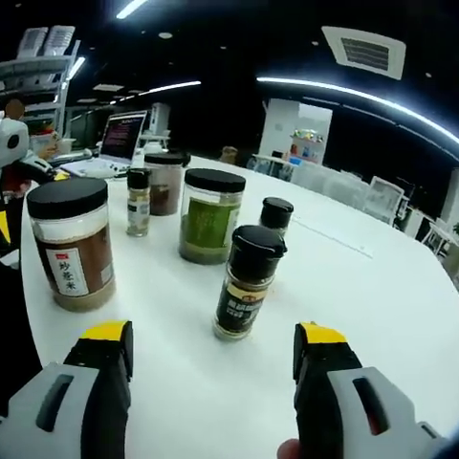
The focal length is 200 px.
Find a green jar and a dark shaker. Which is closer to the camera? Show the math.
Green jar: at (213, 215), depth ≈ 25.0 cm
Dark shaker: at (250, 281), depth ≈ 14.2 cm
Depths: 14.2 < 25.0
Closer to the camera: dark shaker
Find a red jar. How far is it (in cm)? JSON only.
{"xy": [163, 182], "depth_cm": 39.5}
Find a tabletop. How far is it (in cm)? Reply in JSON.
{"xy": [361, 306], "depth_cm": 22.9}
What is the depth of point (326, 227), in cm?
51.3
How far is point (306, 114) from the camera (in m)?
3.312
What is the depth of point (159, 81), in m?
3.870
